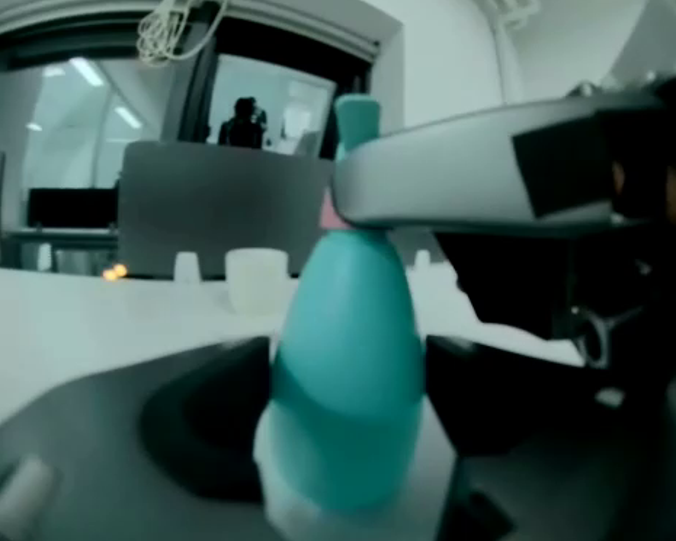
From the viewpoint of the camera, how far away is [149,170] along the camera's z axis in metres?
0.285

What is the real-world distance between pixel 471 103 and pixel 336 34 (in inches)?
31.68

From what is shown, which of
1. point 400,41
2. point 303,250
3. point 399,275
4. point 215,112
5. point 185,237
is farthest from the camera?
point 215,112

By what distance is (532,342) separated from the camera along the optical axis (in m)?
0.219

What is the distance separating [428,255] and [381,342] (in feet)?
1.817

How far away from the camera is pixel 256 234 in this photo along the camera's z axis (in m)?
0.394

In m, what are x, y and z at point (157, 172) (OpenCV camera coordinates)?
(-0.313, -0.155, 0.292)

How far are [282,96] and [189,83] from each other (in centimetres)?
52.2

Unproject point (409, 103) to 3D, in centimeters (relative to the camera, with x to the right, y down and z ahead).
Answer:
(27.4, -63.2, 66.3)

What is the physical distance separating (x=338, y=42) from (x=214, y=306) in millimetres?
1103

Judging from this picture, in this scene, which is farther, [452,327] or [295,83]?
[295,83]

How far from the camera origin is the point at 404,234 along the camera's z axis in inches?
21.31

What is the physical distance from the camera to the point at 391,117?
28.52 inches

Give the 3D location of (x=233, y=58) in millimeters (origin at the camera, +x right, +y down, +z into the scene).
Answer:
(-540, -1010, 717)

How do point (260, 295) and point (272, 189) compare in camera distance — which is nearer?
point (260, 295)

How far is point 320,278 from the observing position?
0.098m

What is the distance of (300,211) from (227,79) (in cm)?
97.2

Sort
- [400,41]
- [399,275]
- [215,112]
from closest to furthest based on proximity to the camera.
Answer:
[399,275] → [400,41] → [215,112]

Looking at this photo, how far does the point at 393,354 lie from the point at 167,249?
418 millimetres

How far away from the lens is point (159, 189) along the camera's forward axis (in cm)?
30.2

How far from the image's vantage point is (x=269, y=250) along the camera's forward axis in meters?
0.316

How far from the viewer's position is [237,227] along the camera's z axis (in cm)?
37.6

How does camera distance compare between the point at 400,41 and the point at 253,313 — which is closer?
the point at 253,313
